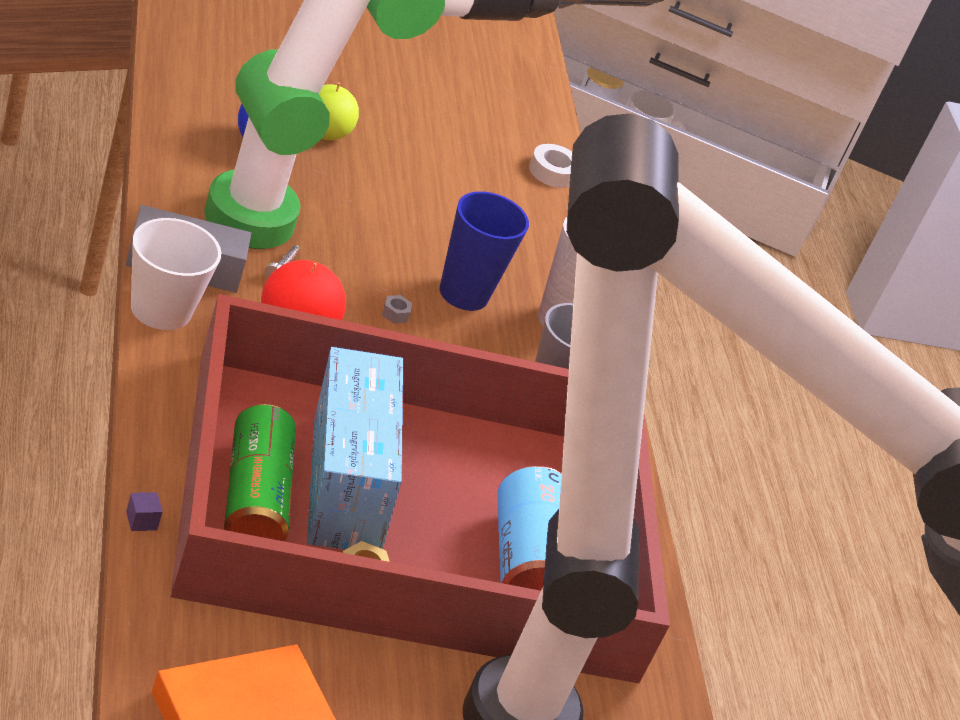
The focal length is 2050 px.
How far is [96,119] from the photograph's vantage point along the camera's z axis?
351.4cm

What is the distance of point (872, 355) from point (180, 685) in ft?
1.909

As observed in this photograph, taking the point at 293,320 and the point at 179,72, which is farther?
the point at 179,72

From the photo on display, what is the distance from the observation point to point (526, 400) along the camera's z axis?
6.247 ft

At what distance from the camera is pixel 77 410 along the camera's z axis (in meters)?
2.974

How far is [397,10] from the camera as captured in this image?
1.887m

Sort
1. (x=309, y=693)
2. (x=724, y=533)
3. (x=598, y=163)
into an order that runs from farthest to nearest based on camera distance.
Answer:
(x=724, y=533)
(x=309, y=693)
(x=598, y=163)

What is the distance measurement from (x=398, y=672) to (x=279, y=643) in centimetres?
9.9

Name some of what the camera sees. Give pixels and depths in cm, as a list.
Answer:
- can (261, 473): 170.3 cm
- nut (396, 309): 198.7 cm

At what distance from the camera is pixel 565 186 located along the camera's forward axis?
2255 mm

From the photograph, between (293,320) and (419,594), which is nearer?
(419,594)

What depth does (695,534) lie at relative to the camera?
3167 mm

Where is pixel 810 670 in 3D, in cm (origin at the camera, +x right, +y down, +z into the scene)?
(48.6, 45.7, 301.6)

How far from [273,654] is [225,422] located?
0.284m

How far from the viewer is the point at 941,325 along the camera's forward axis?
3.707 meters

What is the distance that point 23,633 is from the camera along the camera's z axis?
2642mm

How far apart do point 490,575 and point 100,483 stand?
1.236 meters

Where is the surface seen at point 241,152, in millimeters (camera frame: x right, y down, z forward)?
(-231, -201, 1981)
